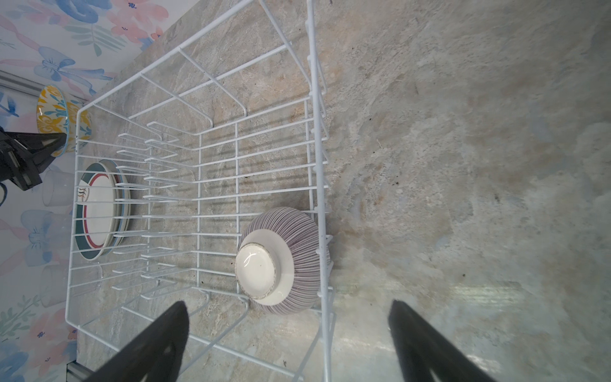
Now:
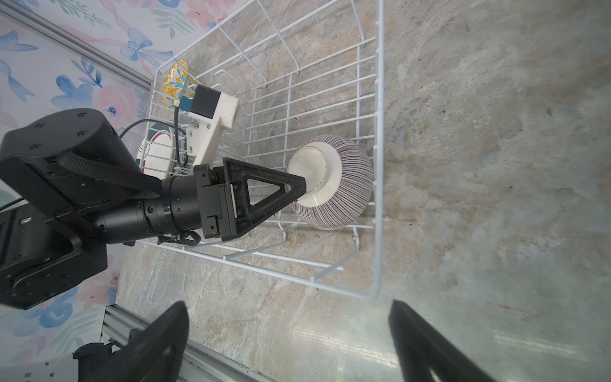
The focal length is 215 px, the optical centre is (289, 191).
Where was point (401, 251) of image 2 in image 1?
[363, 332]
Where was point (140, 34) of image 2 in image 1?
[56, 53]
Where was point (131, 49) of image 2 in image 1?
[49, 69]
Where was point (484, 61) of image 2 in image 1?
[434, 131]
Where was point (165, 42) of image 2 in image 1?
[91, 59]
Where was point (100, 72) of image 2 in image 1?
[13, 98]
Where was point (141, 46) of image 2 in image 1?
[61, 65]
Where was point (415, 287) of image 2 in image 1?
[379, 371]
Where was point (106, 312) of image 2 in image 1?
[68, 371]
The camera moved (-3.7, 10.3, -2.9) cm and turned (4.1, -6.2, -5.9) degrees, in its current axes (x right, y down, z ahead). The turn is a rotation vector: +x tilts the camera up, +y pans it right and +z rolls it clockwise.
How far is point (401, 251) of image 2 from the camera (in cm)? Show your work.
Same point in image 1: (363, 332)
Lens distortion: small, but non-square pixels can throw off triangulation
Estimated depth ≈ 23.8 cm
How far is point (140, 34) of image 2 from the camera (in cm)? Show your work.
Same point in image 1: (56, 53)
Lens distortion: small, but non-square pixels can throw off triangulation
Estimated depth ≈ 63.0 cm
